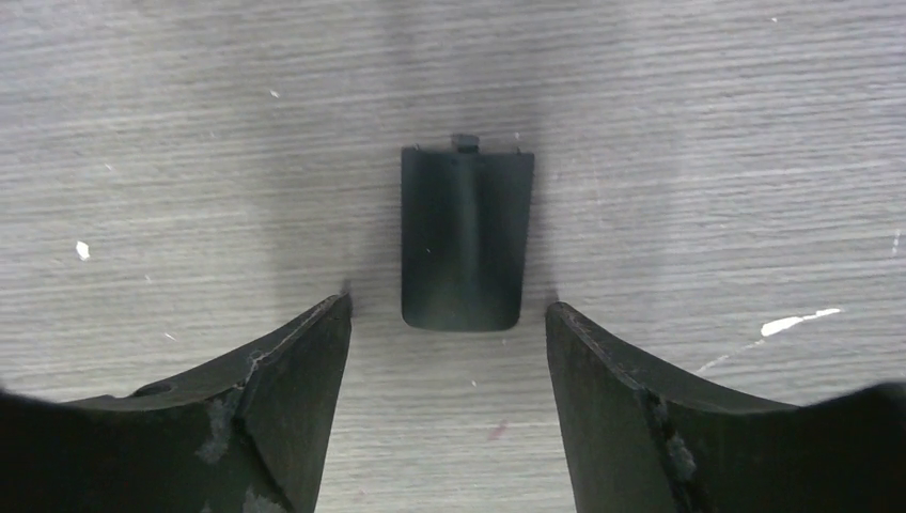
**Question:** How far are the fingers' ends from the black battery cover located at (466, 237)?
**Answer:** 0.027 metres.

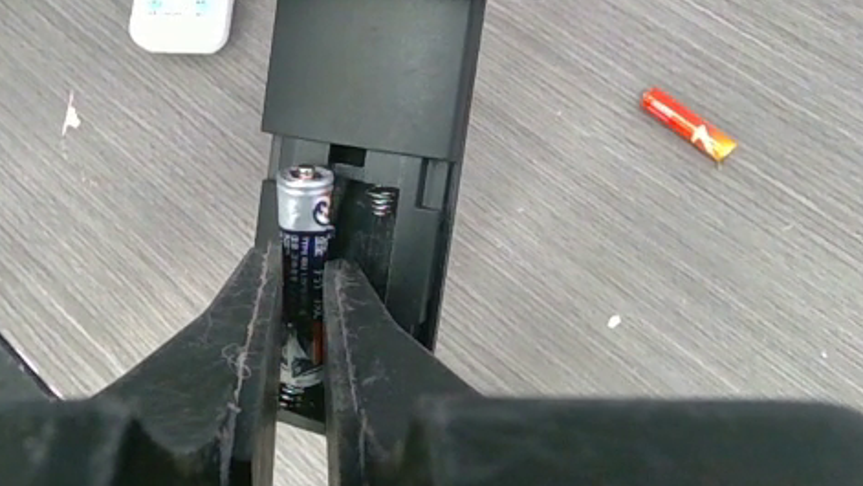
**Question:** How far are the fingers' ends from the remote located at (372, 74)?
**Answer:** 0.039 metres.

